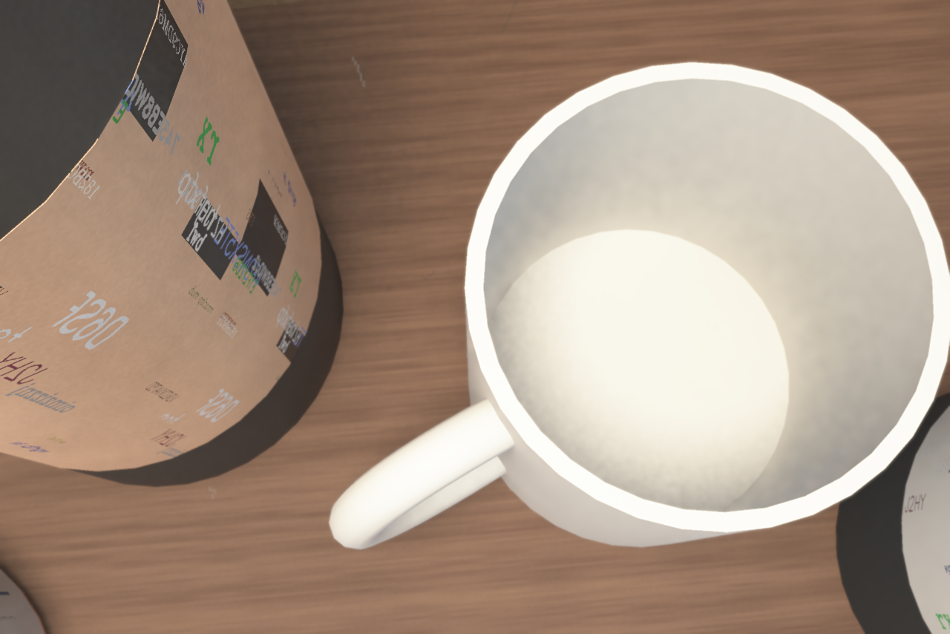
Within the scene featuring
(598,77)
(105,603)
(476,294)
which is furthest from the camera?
(598,77)

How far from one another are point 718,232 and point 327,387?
102 millimetres

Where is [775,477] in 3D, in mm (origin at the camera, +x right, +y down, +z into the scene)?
(65, 35, 227)

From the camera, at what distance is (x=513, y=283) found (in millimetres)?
260

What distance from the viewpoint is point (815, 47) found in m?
0.280

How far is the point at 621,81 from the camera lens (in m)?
0.183

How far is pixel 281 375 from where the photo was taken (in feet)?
0.714

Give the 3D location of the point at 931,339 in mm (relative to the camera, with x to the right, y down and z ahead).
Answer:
(75, 4, 172)

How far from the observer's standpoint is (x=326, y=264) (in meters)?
0.235

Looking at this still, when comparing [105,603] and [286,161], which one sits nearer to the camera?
[286,161]

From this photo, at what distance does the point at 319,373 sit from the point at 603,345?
69 mm

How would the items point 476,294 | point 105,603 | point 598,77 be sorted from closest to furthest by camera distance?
point 476,294
point 105,603
point 598,77

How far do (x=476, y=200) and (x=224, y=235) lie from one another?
0.125 meters

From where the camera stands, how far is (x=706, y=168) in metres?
0.220

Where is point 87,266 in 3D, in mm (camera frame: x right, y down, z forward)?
(-45, -6, 121)

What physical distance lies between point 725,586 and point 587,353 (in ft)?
0.209

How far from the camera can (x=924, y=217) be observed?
0.177 meters

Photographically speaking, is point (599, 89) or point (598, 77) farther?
point (598, 77)

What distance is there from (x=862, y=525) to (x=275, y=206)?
148 millimetres

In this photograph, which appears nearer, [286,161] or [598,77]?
[286,161]

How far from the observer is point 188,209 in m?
0.136

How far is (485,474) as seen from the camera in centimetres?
22.8

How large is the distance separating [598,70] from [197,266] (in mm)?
161
